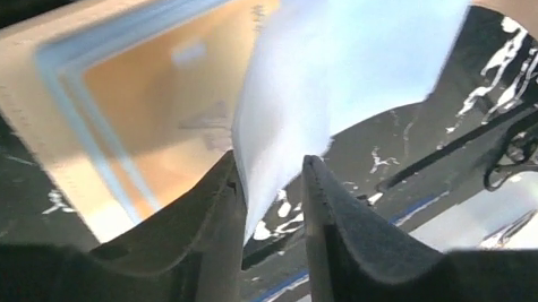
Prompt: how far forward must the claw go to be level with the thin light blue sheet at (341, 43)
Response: 35 mm

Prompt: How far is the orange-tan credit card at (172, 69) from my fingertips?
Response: 42 mm

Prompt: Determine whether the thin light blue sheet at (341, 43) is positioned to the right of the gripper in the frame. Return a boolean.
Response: true

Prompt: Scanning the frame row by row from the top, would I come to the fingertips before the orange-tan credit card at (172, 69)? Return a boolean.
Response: false

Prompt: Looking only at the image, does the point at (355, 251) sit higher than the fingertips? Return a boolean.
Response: false

